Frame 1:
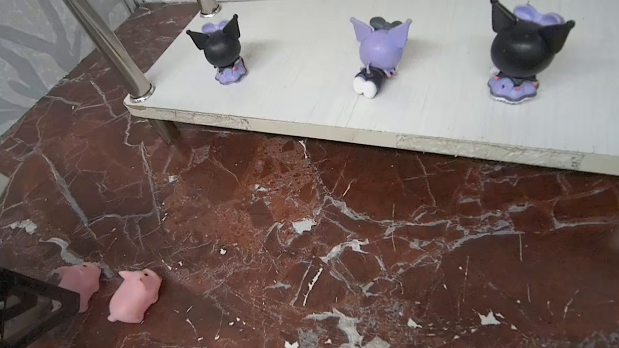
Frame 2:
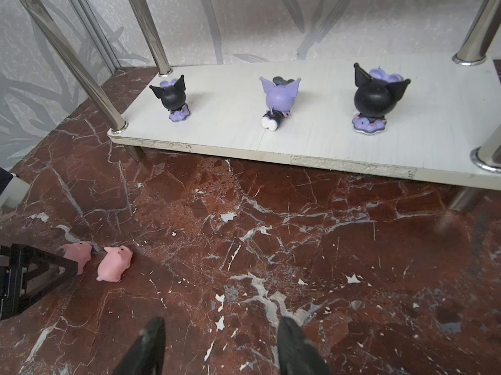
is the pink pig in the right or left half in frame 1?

left

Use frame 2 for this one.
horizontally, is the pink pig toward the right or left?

left

